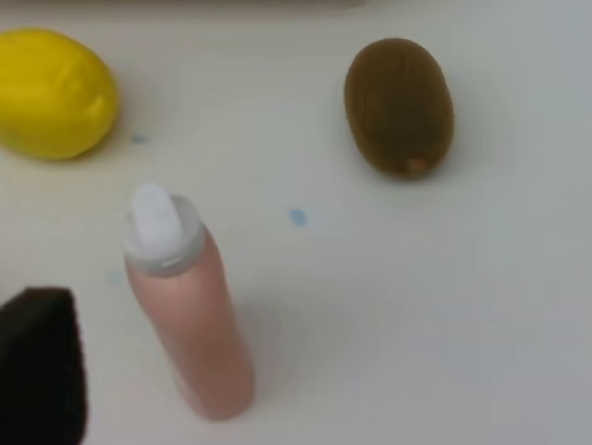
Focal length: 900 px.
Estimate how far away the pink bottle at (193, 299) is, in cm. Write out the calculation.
Real size: about 2.9 cm
Endpoints: (147, 315), (228, 288)
Size in the image = sqrt((228 - 147)^2 + (315 - 288)^2) = 85 px
Distance from the camera = focal length * real size / size in the image = 900 * 2.9 / 85 = 30.7 cm
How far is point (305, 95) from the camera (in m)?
0.507
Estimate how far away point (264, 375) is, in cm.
40.0
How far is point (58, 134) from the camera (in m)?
0.444
